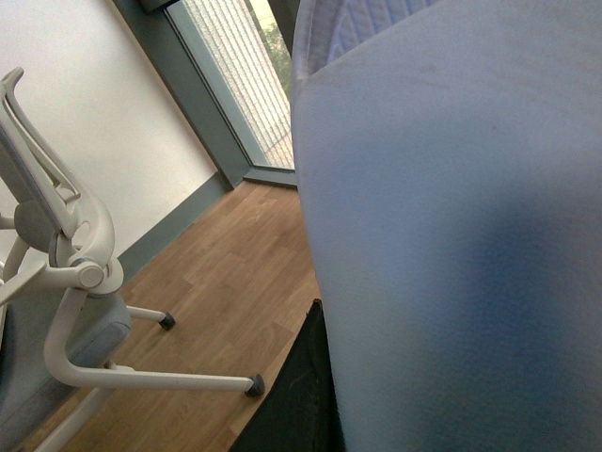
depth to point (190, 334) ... 1.105 m
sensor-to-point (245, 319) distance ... 1.065 m
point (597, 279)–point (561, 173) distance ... 0.023 m
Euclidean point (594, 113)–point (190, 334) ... 1.145 m
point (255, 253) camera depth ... 1.277 m
